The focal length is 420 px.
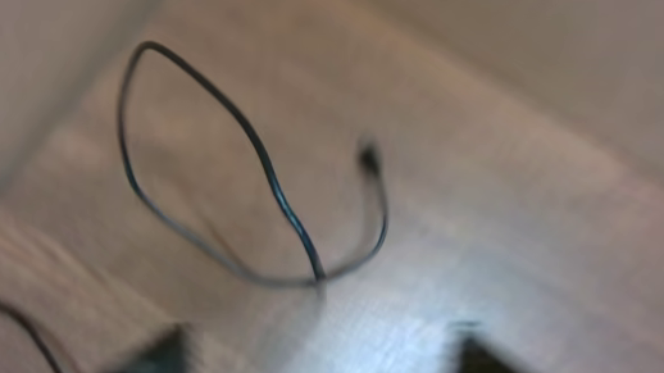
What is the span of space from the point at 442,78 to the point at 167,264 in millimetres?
337

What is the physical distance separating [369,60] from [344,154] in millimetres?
109

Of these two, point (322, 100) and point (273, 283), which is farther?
point (322, 100)

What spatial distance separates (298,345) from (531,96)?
352mm

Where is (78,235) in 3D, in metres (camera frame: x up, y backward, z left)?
(-0.045, -0.374, 0.231)

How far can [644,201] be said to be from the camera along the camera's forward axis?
1.456 ft

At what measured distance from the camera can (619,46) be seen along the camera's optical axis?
1.145 ft

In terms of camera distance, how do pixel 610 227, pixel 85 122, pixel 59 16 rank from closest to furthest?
pixel 59 16 → pixel 85 122 → pixel 610 227

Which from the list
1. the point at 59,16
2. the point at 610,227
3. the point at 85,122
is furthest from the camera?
the point at 610,227

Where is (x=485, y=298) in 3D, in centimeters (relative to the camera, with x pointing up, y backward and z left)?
(-10.8, -40.0, -14.8)

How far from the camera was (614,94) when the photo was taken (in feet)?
1.28

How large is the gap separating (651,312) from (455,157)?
0.826 feet

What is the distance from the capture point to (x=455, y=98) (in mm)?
449

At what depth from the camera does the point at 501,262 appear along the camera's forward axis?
1.347 feet

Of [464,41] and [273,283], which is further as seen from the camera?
[464,41]

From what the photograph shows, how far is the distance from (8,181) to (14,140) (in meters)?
0.04

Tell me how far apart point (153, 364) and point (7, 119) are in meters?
0.40

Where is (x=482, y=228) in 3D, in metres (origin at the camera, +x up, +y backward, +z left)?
(-0.043, -0.417, -0.151)

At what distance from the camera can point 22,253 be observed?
14.36 inches

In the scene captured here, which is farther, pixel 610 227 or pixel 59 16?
pixel 610 227

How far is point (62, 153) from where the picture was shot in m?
0.39

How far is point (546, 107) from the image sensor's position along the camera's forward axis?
1.477 ft

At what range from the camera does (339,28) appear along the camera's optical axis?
454 millimetres
